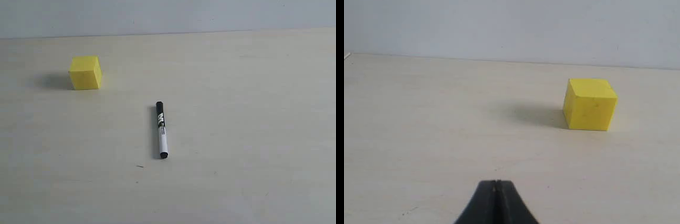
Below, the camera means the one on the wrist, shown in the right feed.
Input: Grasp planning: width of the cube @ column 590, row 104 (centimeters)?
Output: 8.2 centimetres
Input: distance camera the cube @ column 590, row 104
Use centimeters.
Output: 42.7 centimetres
